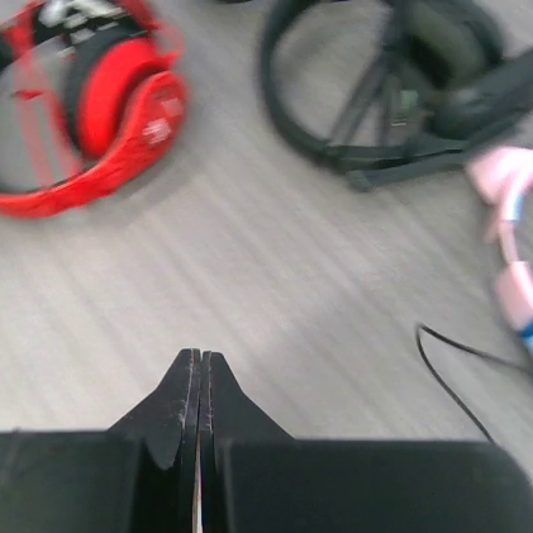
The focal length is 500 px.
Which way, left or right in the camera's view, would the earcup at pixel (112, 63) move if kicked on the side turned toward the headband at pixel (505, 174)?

left

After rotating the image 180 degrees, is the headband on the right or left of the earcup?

left

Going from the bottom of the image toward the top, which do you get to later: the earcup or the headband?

the earcup

